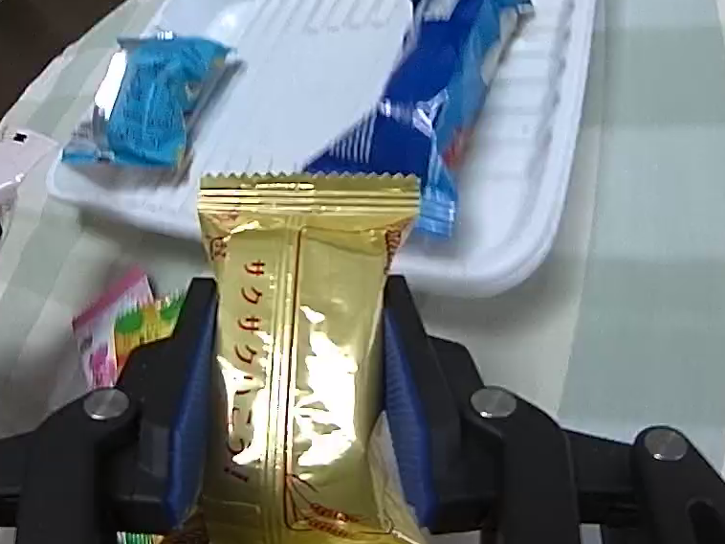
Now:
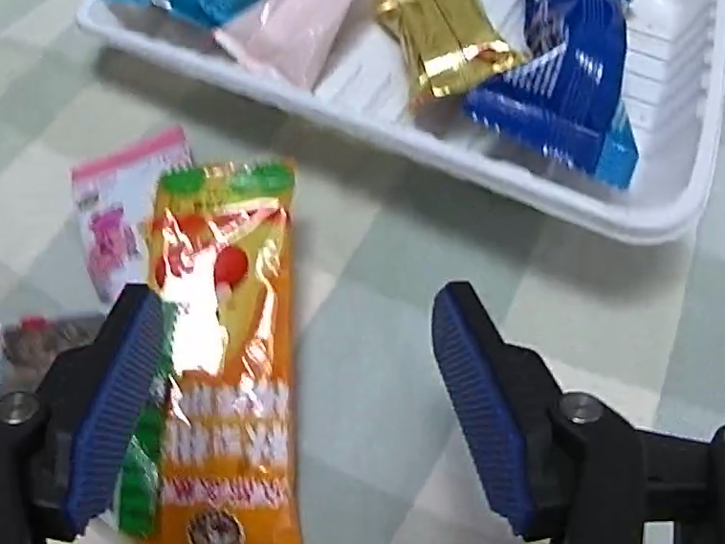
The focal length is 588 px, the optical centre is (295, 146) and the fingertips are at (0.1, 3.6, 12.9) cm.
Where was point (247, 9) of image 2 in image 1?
[171, 140]
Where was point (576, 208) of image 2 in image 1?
[426, 276]
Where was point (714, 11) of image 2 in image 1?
out of view
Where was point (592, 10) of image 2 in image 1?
[443, 45]
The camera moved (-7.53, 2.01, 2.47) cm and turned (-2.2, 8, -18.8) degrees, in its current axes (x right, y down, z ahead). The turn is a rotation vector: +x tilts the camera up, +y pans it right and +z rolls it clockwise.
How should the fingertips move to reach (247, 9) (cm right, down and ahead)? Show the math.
Match in image 1: (171, 140)
Lens distortion: small
Without the rotation = (171, 140) rotated by (2.2, -8, 18.8) degrees = (96, 62)
Parallax in x = 96 - 247 = -151 px
Pixels from centre = 96 - 295 = -199 px
Depth = (focal length * move right - pixels from centre * move ahead) / parallax = (588 * (-7.53) - (-199) * 2.47) / (-151) = (-4427.64 - (-491.53)) / (-151) = -3936.11 / (-151) = 26.1 cm
Right of the camera = (x - centre x) * depth / focal length = (247 - 295) * 26.1 / 588 = -2.1 cm
Down from the camera = (y - centre y) * depth / focal length = (9 - 146) * 26.1 / 588 = -6.1 cm
From the fingertips = (right, down, depth) - fingertips = (-2.1, -6.1, 26.1) - (0.1, 3.6, 12.9) = (-2.2, -9.7, 13.2) cm
Would the fingertips close on that exact spot? no
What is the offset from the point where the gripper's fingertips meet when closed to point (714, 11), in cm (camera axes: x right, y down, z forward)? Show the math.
Match in image 1: out of view, so can't triangulate
Depth by eye ≈ 18.8 cm
Right of the camera ≈ 16.9 cm
Down from the camera ≈ -5.4 cm
From the fingertips = (right, down, depth) - fingertips = (16.9, -5.4, 18.8) - (0.1, 3.6, 12.9) = (16.8, -9.0, 5.9) cm
Would the fingertips close on that exact spot? no
